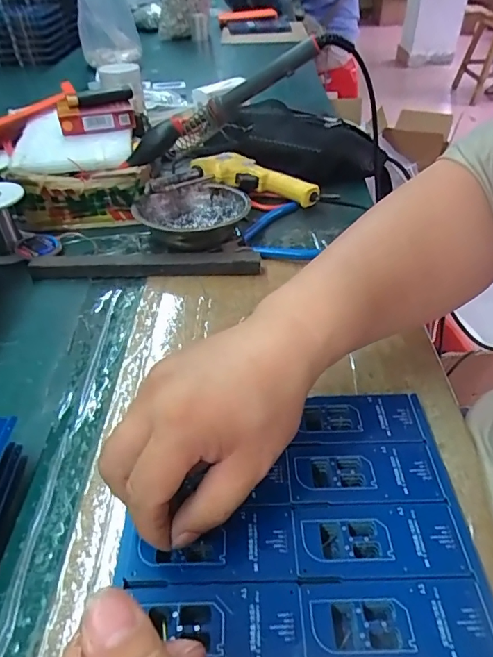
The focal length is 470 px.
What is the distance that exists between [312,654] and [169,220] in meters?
0.45

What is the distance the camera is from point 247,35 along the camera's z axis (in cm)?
136.5

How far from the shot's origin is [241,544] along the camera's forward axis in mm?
257

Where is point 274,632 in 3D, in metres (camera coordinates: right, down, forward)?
(0.014, 0.147, 0.226)

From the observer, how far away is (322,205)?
1.899 ft

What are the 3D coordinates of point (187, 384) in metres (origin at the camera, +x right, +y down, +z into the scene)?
(-0.029, 0.027, 0.230)

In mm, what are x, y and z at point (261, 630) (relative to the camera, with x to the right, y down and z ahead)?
(7, 146, 226)

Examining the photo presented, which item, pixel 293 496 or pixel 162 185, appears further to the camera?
pixel 162 185

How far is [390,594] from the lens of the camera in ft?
0.78

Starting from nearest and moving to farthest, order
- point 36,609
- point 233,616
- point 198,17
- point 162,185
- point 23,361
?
point 233,616
point 36,609
point 23,361
point 162,185
point 198,17

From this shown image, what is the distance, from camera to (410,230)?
1.006 ft

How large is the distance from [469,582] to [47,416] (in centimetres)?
29.3

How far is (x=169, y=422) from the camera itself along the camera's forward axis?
222 millimetres

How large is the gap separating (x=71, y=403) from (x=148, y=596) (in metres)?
0.17

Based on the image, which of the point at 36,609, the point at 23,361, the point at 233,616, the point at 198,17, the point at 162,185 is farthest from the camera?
the point at 198,17

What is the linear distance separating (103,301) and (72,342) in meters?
0.06

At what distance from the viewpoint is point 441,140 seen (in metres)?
1.72

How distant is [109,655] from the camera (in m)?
0.15

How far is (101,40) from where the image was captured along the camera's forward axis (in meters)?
1.14

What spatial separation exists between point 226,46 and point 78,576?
1323 millimetres

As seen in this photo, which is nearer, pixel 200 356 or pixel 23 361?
pixel 200 356

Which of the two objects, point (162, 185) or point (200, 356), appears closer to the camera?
point (200, 356)

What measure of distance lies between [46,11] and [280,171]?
0.96 meters
